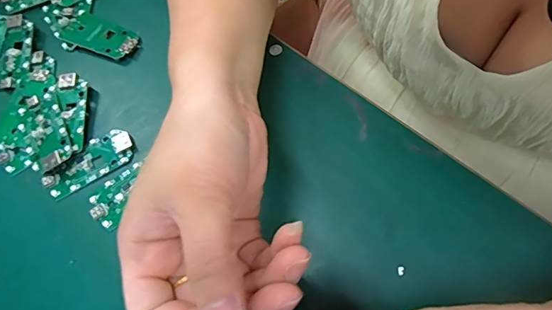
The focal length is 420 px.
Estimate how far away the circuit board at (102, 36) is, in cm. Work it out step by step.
Edges: (53, 24), (136, 49)
Physical size ≈ 7.1 cm
Size in pixels = √((136 - 53)² + (49 - 24)²) = 87 px
Distance from the camera = focal length · physical size / size in pixels = 420 · 7.1 / 87 = 34.3 cm
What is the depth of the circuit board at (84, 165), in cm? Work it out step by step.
Edges: (44, 186), (133, 138)
Physical size ≈ 7.2 cm
Size in pixels = √((133 - 44)² + (186 - 138)²) = 101 px
Distance from the camera = focal length · physical size / size in pixels = 420 · 7.2 / 101 = 29.9 cm
